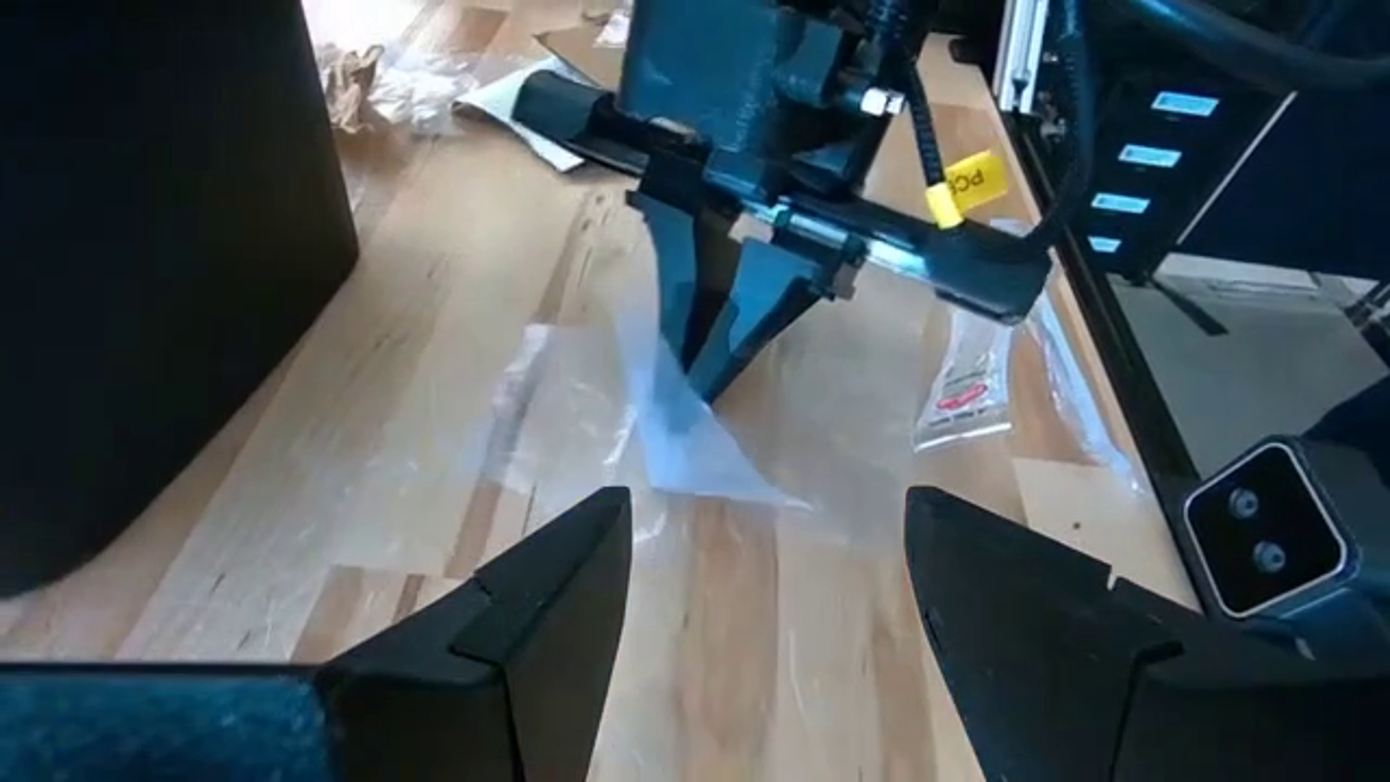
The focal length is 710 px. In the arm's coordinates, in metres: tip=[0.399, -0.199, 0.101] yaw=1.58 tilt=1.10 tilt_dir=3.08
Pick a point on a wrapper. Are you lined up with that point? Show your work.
Wrapper: pixel (654, 444)
Where the gripper would land if lowered vertically: (688, 734)
Error right in the image ≈ -0.013 m
Error up in the image ≈ 0.095 m
Image right, in the arm's axes = (cos(yaw), sin(yaw)) = (cos(1.58), sin(1.58)) = (-0.009, 1.000)
Image up, in the arm's axes = (-sin(yaw), cos(yaw)) = (-1.000, -0.009)
Move = error right × image right + error up × image up = -0.013 × (-0.009, 1.000) + 0.095 × (-1.000, -0.009) = (-0.095, -0.014) m
Target = tip + move = (0.399, -0.199) + (-0.095, -0.014) = (0.304, -0.213) m
Length of the move = √((-0.095)² + (-0.014)²) = 0.096 m
Lined up (within 0.02 m)? 0.096 ≥ 0.02, so no
